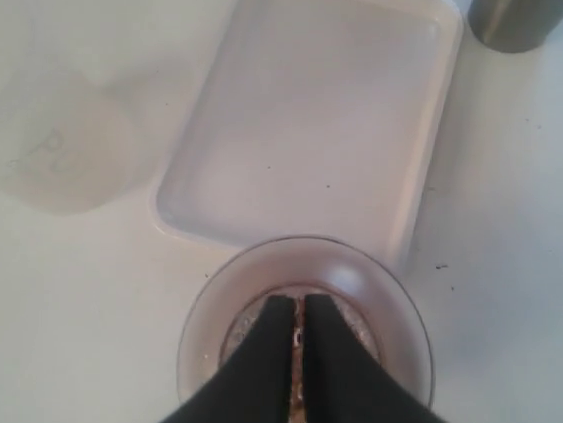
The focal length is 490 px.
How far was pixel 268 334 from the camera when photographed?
9.5cm

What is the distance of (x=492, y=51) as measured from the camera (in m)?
0.368

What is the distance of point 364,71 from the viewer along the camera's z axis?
1.200 ft

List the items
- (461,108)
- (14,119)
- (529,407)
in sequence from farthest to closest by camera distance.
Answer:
(461,108)
(529,407)
(14,119)

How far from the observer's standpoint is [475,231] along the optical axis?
0.330 metres

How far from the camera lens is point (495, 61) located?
366mm

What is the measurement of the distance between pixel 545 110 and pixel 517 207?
0.079m

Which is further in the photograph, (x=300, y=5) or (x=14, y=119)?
(x=300, y=5)

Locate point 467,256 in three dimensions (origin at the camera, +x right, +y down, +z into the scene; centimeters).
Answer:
(12.3, 3.0, 32.6)

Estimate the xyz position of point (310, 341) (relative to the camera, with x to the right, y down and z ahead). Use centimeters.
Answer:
(0.6, 2.6, 9.8)

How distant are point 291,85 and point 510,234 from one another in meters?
0.186

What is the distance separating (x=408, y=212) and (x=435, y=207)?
0.065ft

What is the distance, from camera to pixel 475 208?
33.5cm

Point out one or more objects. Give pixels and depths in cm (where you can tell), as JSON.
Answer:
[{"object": "tray", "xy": [312, 113], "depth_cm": 35.9}, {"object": "cap", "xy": [372, 284]}]

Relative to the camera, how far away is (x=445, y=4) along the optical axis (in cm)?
37.6

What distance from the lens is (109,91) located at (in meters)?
0.381

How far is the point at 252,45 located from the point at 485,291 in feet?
0.803

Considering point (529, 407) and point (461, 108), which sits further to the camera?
point (461, 108)
